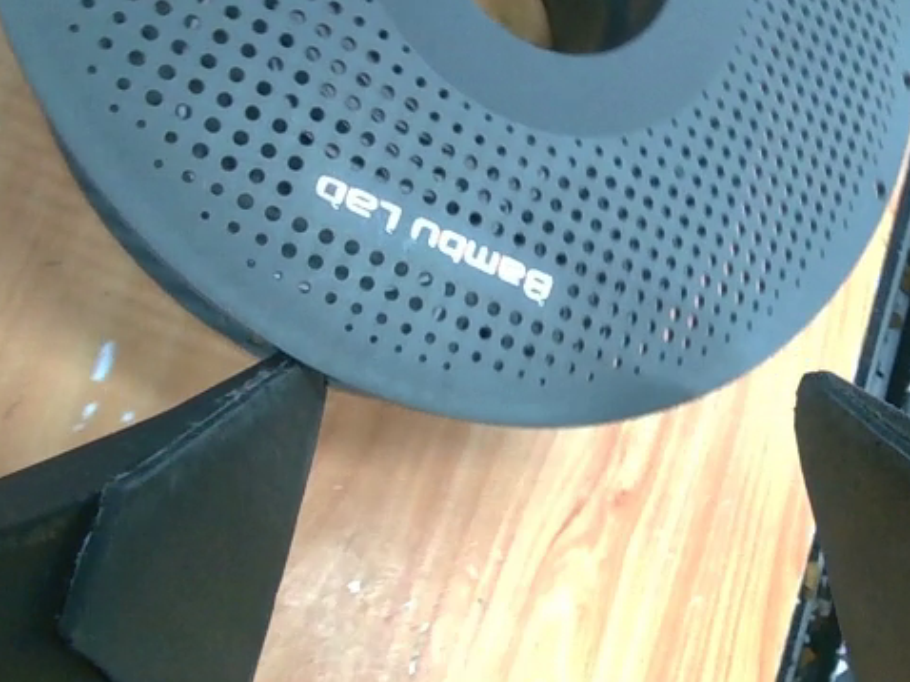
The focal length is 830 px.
the black perforated spool at (292, 96) left-right relation to gripper: left
distance camera to the black perforated spool at (292, 96) (cm): 14
